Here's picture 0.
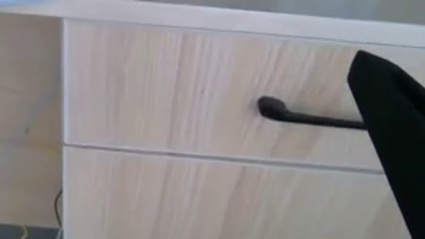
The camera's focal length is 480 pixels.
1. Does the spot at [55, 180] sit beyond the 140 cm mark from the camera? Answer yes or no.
No.
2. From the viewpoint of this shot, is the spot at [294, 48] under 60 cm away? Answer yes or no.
Yes.
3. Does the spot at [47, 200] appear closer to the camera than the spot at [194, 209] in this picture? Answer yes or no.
No.
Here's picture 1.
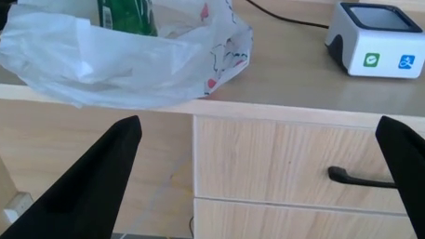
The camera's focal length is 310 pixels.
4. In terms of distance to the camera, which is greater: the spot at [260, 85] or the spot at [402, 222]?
The spot at [402, 222].
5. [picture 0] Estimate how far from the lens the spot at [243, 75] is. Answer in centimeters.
About 39.0 cm.
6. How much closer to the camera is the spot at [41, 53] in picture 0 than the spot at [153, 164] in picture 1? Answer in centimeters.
13.3 cm.
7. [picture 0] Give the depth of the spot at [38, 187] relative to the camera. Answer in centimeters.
About 107.4 cm.
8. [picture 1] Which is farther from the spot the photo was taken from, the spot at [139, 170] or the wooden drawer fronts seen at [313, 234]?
The spot at [139, 170].
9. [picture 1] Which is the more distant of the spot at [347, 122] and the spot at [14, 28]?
The spot at [347, 122].
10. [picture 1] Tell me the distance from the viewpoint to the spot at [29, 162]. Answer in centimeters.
About 106.3 cm.
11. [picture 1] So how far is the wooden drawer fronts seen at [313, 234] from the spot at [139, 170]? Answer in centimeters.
About 69.1 cm.
